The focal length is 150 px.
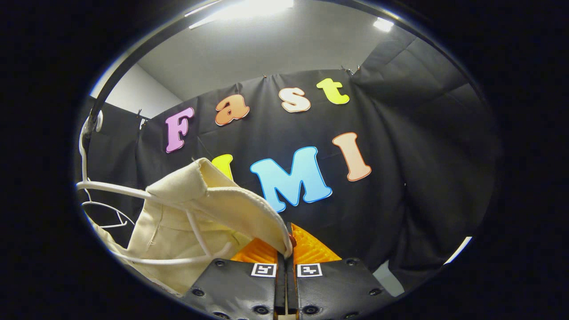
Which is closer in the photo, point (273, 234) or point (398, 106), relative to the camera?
point (273, 234)

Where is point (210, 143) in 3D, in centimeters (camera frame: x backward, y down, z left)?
(-65.7, -11.9, 39.3)

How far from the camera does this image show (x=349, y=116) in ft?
2.466

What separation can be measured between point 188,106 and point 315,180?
36.35 inches

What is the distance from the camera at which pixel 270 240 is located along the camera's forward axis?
0.093 meters

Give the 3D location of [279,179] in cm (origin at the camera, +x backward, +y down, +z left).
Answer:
(-63.2, 8.2, 2.8)

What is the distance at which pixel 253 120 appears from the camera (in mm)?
684

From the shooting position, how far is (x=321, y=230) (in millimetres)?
622

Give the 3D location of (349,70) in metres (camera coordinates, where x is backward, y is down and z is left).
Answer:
(-0.826, -0.865, -0.517)

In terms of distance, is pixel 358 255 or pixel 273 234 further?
pixel 358 255

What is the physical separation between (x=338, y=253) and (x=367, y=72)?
128.9 centimetres

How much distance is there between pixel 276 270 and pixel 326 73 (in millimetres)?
1145

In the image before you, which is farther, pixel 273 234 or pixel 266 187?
pixel 266 187

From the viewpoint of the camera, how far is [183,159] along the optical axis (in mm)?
624

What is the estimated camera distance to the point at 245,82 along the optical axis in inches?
29.38

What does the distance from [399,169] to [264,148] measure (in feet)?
2.597

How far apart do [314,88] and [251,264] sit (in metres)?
0.955

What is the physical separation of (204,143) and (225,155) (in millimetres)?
158

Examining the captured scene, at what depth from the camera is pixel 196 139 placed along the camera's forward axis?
0.658 meters

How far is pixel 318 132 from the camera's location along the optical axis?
2.337ft

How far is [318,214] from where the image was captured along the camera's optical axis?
0.633 m
